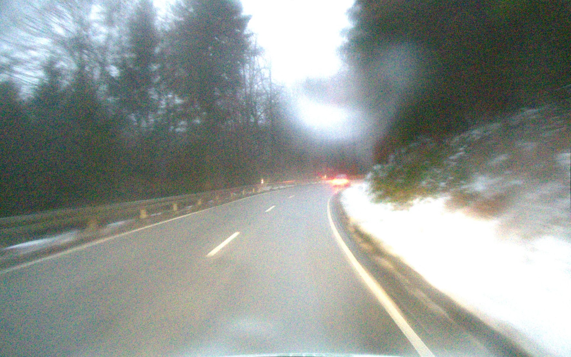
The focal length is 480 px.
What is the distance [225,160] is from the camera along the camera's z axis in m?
47.7

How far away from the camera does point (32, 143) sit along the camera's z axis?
16.3 meters

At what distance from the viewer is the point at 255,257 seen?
974 cm

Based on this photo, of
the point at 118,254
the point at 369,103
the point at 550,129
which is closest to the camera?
the point at 118,254

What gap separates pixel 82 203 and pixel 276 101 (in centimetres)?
3985

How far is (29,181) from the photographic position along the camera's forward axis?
54.2ft

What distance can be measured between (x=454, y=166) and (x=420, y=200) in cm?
204

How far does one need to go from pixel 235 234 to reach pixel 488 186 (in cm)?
669

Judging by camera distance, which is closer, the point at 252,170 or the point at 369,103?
the point at 369,103

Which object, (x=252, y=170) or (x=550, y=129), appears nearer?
(x=550, y=129)

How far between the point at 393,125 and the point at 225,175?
66.8ft

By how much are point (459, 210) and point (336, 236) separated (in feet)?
10.7

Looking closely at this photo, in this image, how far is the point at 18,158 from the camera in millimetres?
15644

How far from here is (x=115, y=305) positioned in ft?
19.5

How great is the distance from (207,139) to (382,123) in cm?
1435

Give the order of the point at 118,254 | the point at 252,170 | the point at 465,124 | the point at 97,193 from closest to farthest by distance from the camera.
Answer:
the point at 118,254 < the point at 465,124 < the point at 97,193 < the point at 252,170

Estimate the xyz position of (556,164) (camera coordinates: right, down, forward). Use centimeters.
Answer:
(495, -20, 892)

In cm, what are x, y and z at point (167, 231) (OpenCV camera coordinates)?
(-368, 158, 1438)

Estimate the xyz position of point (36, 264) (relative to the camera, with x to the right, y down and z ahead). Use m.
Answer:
(-4.50, 1.51, 8.53)

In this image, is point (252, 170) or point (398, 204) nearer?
point (398, 204)

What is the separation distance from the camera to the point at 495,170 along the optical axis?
12611 mm

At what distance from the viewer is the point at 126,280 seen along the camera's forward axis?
739cm

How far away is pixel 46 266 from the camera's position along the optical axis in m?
8.65
